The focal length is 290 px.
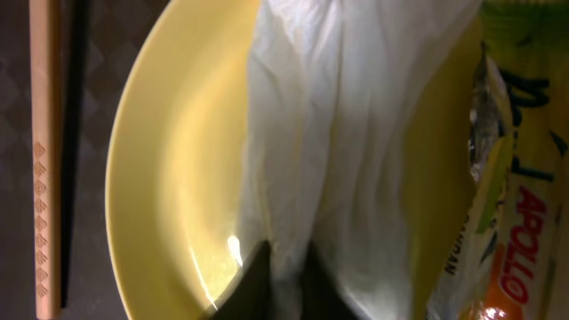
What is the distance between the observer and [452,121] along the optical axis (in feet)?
0.318

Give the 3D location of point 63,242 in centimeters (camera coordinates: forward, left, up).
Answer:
(11.7, 8.9, -3.4)

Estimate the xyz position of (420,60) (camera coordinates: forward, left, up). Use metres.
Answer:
(0.096, -0.047, 0.033)

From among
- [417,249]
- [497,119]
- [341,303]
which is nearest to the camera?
[341,303]

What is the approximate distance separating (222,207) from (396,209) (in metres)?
0.062

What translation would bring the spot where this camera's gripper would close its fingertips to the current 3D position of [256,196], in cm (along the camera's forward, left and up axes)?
(0.8, 0.9, 2.2)

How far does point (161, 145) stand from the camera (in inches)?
3.74

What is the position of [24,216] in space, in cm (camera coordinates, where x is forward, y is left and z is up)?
(11.8, 10.6, -2.4)

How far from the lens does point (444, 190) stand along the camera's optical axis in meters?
0.100

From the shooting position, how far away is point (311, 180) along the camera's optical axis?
0.334ft

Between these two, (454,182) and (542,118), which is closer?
(542,118)

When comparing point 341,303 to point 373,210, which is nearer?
point 341,303

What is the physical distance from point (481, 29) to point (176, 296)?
0.135 meters

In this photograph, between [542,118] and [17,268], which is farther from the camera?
[17,268]

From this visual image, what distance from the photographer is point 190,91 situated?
0.093m

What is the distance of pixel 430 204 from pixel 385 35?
0.060 meters

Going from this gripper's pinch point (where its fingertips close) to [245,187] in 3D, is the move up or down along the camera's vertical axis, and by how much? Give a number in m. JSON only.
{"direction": "up", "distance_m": 0.025}

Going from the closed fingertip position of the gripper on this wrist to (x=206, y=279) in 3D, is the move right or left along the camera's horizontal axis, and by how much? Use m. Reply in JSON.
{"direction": "left", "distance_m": 0.027}

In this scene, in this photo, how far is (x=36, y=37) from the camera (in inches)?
4.02

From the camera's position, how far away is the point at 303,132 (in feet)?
0.332

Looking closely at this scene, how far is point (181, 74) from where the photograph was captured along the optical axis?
8.9 centimetres

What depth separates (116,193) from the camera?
0.091 metres

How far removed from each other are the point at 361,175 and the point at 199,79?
6.4cm

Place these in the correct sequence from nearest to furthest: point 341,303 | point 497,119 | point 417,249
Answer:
point 341,303 < point 497,119 < point 417,249

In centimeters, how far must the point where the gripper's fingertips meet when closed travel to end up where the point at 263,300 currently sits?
2.9

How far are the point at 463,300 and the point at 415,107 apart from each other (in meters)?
0.062

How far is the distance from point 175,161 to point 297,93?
0.156ft
